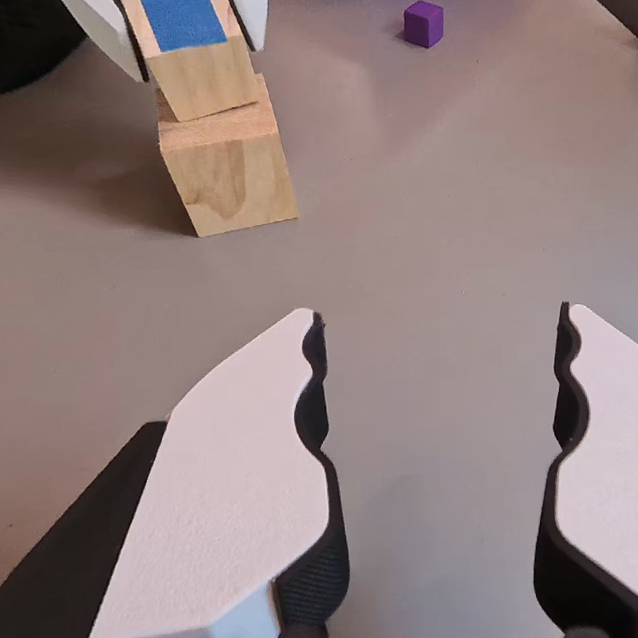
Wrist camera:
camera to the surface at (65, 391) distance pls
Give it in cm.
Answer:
About 25.5 cm
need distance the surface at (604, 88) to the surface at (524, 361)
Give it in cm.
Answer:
About 22.6 cm
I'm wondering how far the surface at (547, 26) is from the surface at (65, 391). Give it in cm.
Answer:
About 39.0 cm
